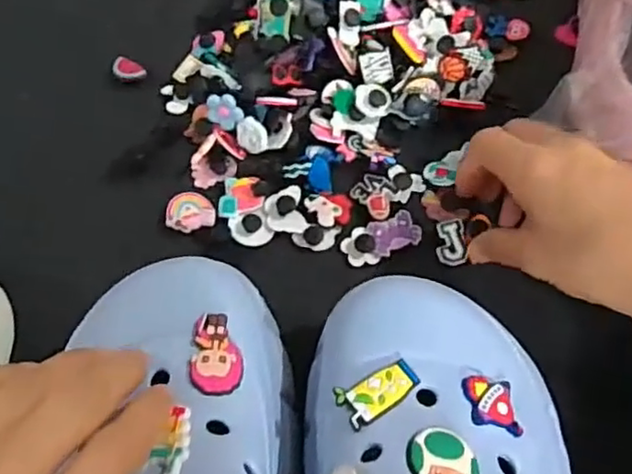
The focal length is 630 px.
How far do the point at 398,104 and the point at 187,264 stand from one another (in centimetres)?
17.5

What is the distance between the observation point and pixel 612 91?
0.332m

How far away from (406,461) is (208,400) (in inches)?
3.14

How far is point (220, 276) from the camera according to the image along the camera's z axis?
28.3 centimetres

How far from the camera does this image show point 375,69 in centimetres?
39.8

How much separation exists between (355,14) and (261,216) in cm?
14.1

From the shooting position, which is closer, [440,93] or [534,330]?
[534,330]

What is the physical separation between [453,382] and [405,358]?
0.070 ft

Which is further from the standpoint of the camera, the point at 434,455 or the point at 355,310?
the point at 355,310

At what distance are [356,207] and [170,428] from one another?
0.596 ft

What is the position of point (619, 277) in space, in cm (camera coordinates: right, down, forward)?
(12.9, 1.7, 26.7)

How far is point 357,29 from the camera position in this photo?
398 mm

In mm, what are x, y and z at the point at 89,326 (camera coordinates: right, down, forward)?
(-102, 40, 282)

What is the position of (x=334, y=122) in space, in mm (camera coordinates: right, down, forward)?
(12, -71, 388)

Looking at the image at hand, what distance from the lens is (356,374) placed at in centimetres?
25.5

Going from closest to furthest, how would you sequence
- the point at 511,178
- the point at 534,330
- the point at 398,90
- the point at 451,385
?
1. the point at 451,385
2. the point at 511,178
3. the point at 534,330
4. the point at 398,90

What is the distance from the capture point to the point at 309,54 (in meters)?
0.409

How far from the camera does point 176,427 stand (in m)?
0.237

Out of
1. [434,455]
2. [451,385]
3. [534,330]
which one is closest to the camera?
[434,455]

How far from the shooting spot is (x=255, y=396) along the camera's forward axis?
10.16 inches

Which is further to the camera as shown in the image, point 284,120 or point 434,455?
point 284,120

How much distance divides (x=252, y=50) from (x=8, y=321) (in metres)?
0.212

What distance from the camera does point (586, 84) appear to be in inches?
13.31
